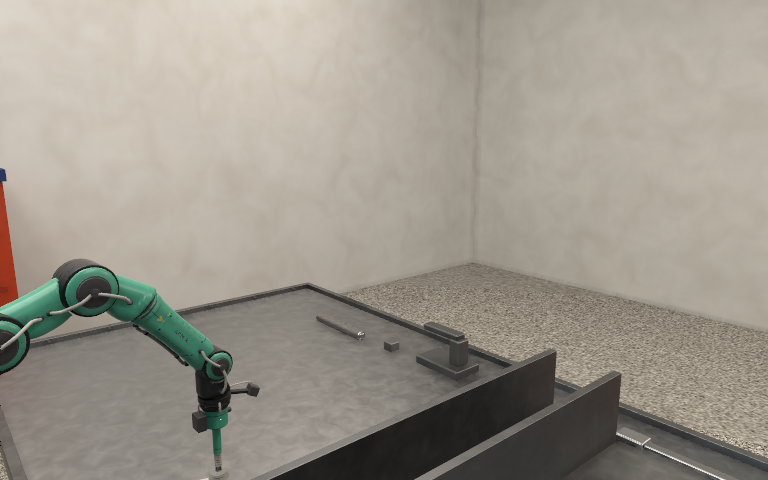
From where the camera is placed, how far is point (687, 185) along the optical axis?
522.0 cm

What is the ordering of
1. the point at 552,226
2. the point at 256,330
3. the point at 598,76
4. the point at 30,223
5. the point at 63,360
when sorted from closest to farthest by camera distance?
the point at 63,360 < the point at 256,330 < the point at 30,223 < the point at 598,76 < the point at 552,226

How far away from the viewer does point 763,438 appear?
324.5 centimetres

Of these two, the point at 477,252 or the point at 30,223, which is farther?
the point at 477,252

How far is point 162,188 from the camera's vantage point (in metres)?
4.665

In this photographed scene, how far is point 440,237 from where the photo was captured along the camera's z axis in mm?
6914

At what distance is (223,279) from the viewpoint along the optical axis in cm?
514.2

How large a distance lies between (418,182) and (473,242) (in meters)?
1.303

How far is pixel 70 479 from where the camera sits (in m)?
1.505

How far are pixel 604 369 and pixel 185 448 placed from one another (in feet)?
11.023

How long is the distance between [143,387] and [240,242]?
323.7 cm

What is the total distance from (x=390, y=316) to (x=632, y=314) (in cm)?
354.8

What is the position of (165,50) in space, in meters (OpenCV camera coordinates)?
(-1.748, -1.516, 4.515)

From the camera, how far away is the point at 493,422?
5.339ft

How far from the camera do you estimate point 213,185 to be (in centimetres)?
494.5

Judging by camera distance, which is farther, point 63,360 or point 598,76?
point 598,76

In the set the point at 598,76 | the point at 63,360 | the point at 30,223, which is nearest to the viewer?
the point at 63,360

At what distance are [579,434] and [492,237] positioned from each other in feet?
18.508

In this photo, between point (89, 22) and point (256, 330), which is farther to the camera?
point (89, 22)

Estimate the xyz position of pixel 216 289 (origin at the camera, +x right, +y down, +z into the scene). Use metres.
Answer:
(-1.517, 0.448, 5.113)

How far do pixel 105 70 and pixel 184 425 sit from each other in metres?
3.438

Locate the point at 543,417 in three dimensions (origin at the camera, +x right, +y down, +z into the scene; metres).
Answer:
(0.392, 0.437, 1.388)

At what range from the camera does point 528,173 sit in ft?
21.451
